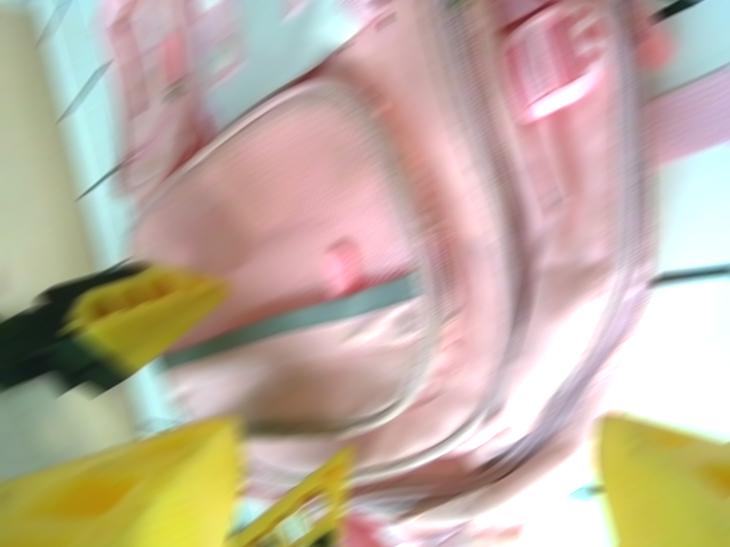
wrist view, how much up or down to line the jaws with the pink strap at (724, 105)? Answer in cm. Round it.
4 centimeters up

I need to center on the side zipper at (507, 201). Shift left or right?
right

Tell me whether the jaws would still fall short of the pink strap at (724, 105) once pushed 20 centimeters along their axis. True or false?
false

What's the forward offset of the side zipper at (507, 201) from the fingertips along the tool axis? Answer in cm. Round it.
11 centimeters

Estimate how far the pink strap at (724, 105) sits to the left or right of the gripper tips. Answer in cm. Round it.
11 centimeters right

